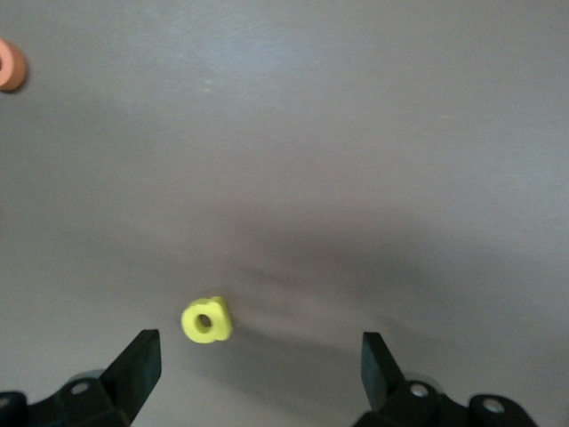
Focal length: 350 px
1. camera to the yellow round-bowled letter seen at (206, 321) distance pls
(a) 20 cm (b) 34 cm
a
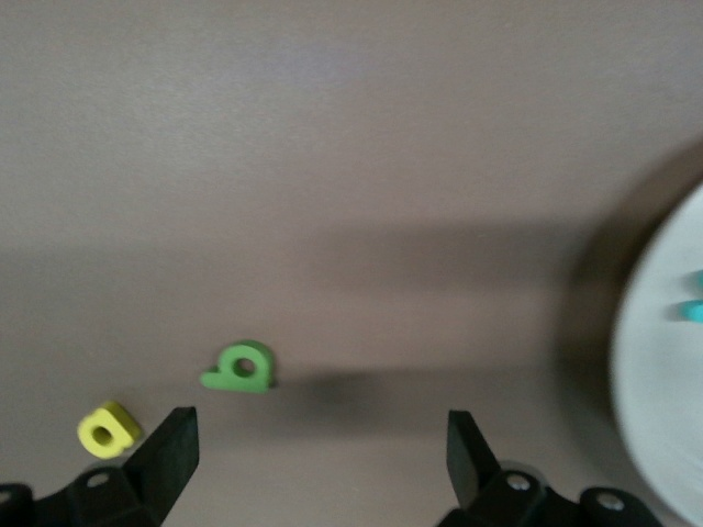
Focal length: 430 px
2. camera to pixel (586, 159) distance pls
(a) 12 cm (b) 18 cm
b
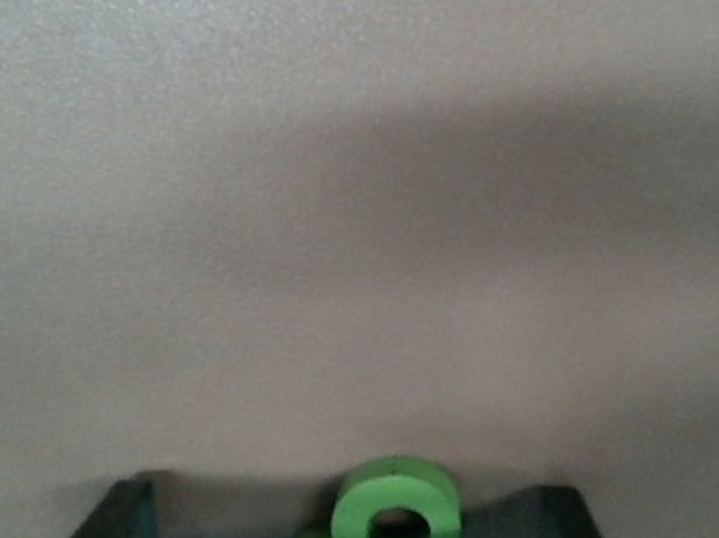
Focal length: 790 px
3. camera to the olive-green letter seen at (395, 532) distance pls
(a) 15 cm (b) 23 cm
a
